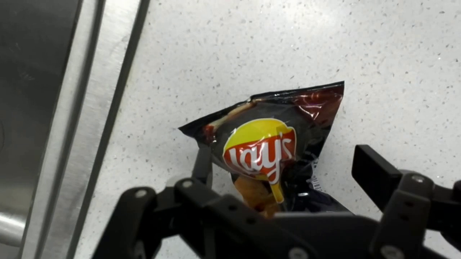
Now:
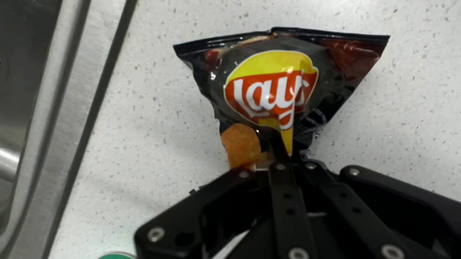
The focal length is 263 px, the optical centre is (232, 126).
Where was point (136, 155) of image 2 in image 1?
hidden
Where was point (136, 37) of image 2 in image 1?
[127, 112]
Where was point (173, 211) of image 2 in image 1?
on the gripper
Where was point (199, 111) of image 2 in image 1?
[187, 166]
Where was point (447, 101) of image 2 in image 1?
[393, 135]
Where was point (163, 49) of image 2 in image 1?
[151, 118]
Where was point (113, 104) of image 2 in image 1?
[110, 169]
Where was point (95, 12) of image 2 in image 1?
[91, 96]
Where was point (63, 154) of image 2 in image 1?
[67, 219]
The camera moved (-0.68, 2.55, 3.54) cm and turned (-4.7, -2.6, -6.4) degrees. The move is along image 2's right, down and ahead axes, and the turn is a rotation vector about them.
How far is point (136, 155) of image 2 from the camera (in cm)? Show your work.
In image 1: hidden, so can't triangulate
Depth ~ 23.1 cm
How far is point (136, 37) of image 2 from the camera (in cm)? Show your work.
In image 1: (127, 112)
Lens distortion: small
With the camera's turn undone = (127, 112) rotated by (4.7, 2.6, 6.4) degrees = (143, 80)
Shift in y = 80 - 37 = 43 px
Pixels from centre = 80 - 126 = -46 px
Depth = (focal length * move down - pixels from centre * move ahead) / shift = (263 * 2.55 - (-46) * 3.54) / 43 = (670.65 - (-162.84)) / 43 = 833.49 / 43 = 19.4 cm
